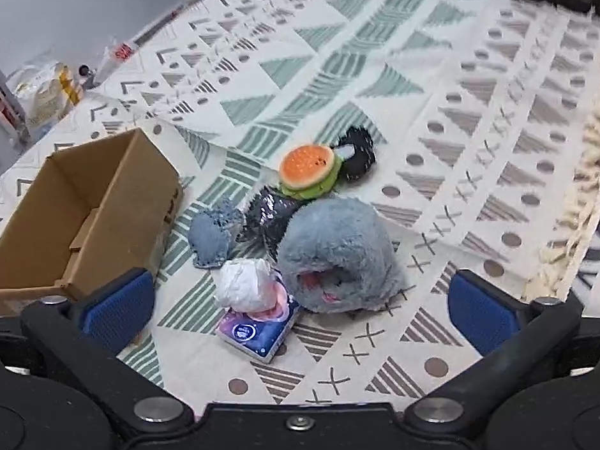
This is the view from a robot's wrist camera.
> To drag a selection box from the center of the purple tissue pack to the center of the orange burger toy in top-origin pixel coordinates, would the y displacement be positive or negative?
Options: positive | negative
negative
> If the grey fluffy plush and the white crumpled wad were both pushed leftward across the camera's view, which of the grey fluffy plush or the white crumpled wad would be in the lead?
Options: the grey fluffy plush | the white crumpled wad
the white crumpled wad
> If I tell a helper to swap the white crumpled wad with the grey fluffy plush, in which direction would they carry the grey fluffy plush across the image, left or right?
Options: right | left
left
